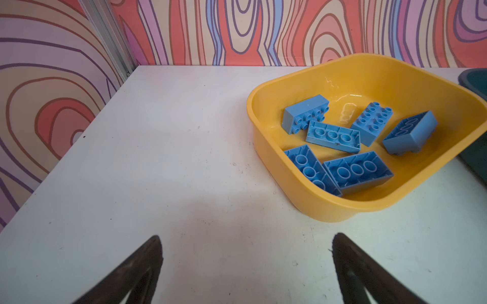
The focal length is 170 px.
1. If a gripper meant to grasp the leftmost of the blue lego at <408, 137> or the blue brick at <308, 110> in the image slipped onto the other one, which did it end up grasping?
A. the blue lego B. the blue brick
A.
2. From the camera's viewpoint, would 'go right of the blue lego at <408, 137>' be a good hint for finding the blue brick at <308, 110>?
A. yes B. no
B.
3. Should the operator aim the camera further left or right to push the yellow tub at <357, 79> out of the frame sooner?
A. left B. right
A.
